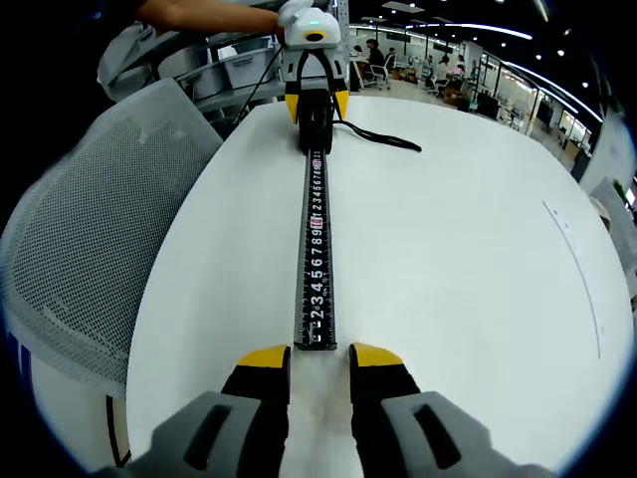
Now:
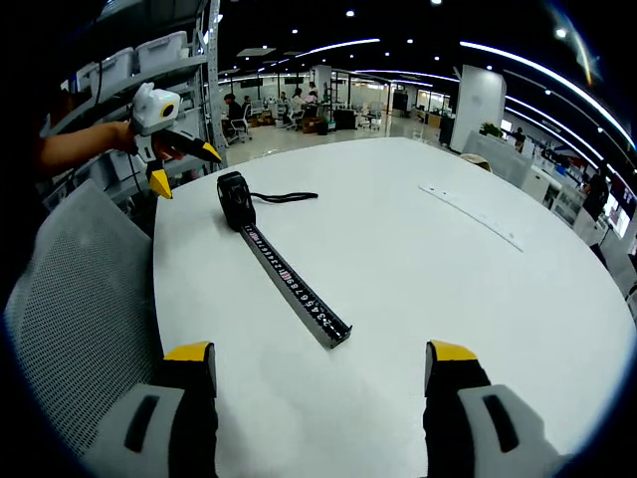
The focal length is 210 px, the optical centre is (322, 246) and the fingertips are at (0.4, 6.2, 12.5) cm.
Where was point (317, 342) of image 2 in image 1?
[292, 328]
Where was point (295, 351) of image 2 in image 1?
[260, 323]
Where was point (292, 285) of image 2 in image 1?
[314, 238]
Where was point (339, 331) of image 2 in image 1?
[323, 336]
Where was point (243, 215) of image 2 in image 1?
[316, 137]
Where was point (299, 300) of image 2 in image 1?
[306, 262]
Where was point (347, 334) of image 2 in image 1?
[331, 347]
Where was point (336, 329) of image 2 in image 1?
[320, 331]
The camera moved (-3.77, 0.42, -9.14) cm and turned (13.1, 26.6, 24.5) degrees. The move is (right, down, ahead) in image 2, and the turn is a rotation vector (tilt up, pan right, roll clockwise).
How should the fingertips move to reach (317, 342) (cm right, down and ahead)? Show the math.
Same point in image 1: (292, 328)
Lens distortion: small
With the camera's turn undone = (292, 328) rotated by (-13.1, -26.6, -24.5) degrees = (232, 441)
Shift in y = 441 − 342 = 99 px
Pixels from centre = 441 − 246 = 195 px
Depth = (focal length × move down − pixels from centre × move ahead) / shift = (210 × 0.42 − 195 × (-9.14)) / 99 = (88.2 − (-1782.3)) / 99 = 1870.5 / 99 = 18.9 cm
Right of the camera ≈ -0.5 cm
Down from the camera ≈ 9.3 cm
From the fingertips = (right, down, depth) − fingertips = (-0.5, 9.3, 18.9) − (0.4, 6.2, 12.5) = (-0.9, 3.1, 6.4) cm
Is that point where the fingertips would close? no
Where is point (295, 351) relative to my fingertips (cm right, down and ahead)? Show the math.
Same point in image 1: (260, 323)
Lens distortion: small
With the camera's turn undone = (260, 323) rotated by (-13.1, -26.6, -24.5) degrees = (182, 470)
Shift in y = 470 − 351 = 119 px
Pixels from centre = 470 − 246 = 224 px
Depth = (focal length × move down − pixels from centre × move ahead) / shift = (210 × 0.42 − 224 × (-9.14)) / 119 = (88.2 − (-2047.36)) / 119 = 2135.56 / 119 = 17.9 cm
Right of the camera ≈ -2.6 cm
Down from the camera ≈ 9.8 cm
From the fingertips = (right, down, depth) − fingertips = (-2.6, 9.8, 17.9) − (0.4, 6.2, 12.5) = (-3.0, 3.6, 5.4) cm
Is that point where the fingertips would close? no
